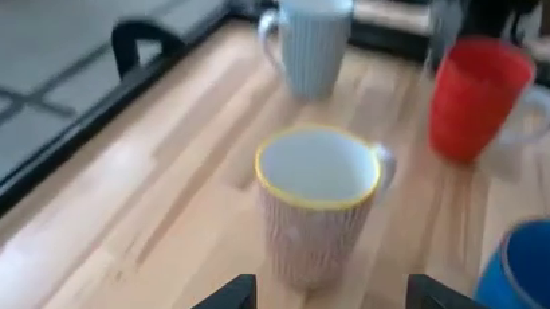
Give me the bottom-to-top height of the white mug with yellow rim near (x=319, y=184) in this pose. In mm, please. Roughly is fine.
106

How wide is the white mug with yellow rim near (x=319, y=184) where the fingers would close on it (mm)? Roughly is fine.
81

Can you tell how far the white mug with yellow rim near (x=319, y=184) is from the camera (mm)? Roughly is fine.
328

